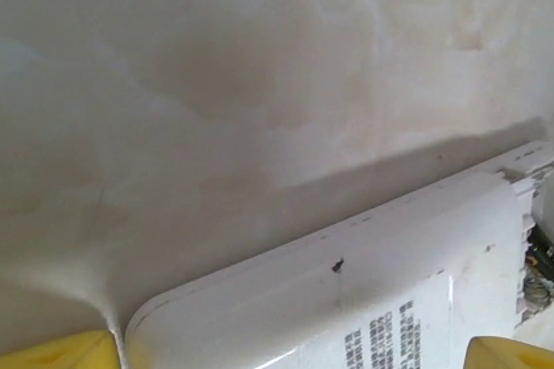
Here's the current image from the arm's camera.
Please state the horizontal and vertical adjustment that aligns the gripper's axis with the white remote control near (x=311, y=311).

right by 0.4 centimeters and up by 0.5 centimeters

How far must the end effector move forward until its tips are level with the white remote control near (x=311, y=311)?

about 0.7 centimeters

